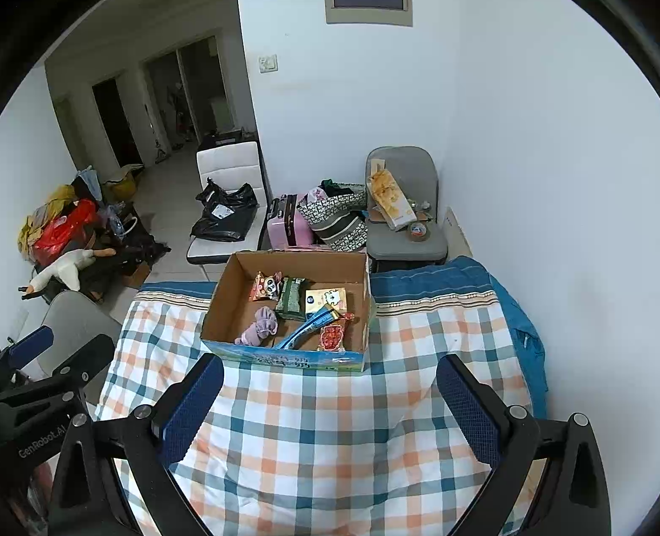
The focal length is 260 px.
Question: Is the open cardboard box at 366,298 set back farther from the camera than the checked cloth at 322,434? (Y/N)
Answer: Y.

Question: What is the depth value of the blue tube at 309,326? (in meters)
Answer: I'd estimate 0.544 meters.

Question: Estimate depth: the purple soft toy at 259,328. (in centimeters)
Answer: Roughly 54.7 centimeters from the viewpoint.

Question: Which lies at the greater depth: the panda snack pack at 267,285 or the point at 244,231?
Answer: The point at 244,231 is more distant.

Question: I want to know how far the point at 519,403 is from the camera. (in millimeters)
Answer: 402 millimeters from the camera.

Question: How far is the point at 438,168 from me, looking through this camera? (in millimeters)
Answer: 1283 millimeters.

